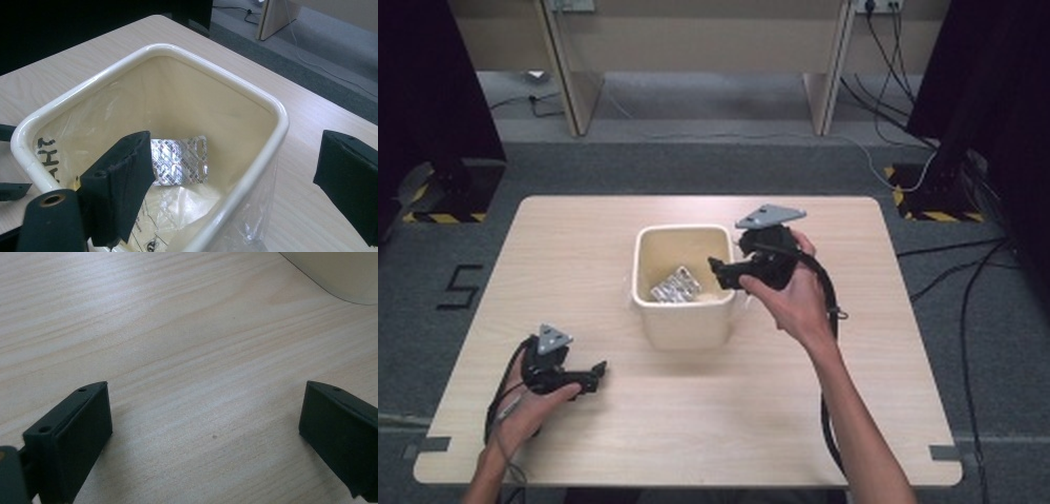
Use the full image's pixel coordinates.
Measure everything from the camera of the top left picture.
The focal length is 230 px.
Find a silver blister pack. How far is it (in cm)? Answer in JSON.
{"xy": [178, 160], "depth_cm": 29.1}
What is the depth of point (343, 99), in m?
1.361
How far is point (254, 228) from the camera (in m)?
0.173
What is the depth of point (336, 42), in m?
1.737
